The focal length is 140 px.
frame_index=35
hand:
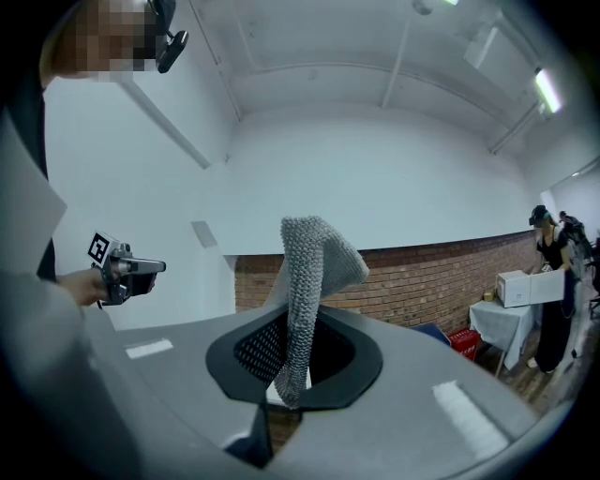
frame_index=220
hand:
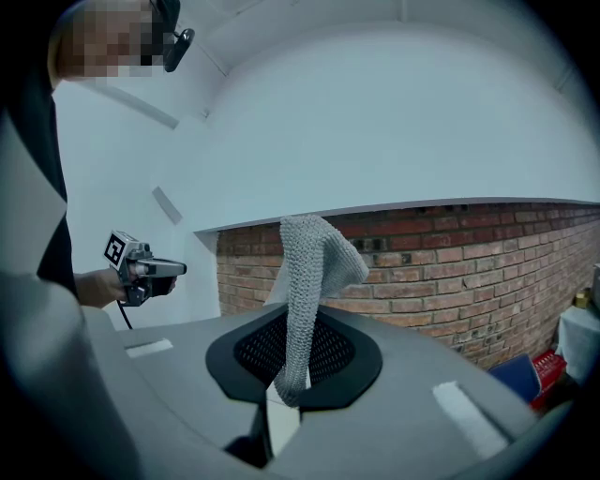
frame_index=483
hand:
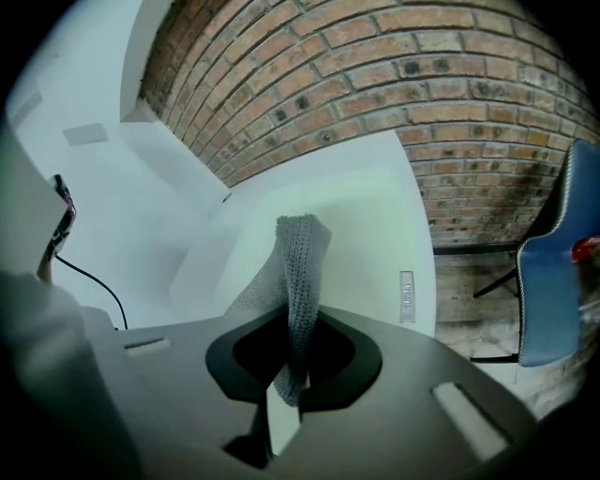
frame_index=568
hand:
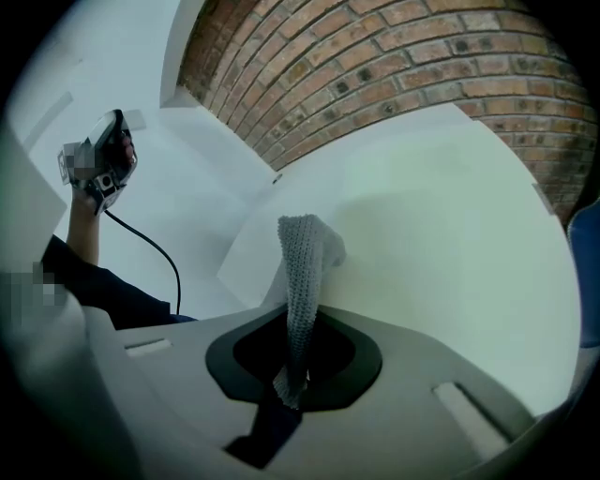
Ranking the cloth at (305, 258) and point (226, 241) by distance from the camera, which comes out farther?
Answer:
point (226, 241)
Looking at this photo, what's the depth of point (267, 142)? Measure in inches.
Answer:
23.1 inches
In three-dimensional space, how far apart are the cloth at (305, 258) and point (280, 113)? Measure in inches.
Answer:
23.9 inches
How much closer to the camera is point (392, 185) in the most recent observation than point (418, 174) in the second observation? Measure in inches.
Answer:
3.1 inches
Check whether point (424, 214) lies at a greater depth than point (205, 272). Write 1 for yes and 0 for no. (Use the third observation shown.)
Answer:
0
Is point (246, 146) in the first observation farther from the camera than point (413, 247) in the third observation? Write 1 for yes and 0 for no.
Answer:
1
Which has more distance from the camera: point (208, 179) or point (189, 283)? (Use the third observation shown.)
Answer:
point (208, 179)
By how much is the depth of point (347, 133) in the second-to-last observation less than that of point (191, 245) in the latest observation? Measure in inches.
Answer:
6.9 inches
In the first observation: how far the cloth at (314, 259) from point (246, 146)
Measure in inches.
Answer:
62.4 inches
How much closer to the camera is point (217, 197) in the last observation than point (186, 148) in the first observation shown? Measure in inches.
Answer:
8.4 inches
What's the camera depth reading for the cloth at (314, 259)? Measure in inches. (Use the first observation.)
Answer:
2.9 inches
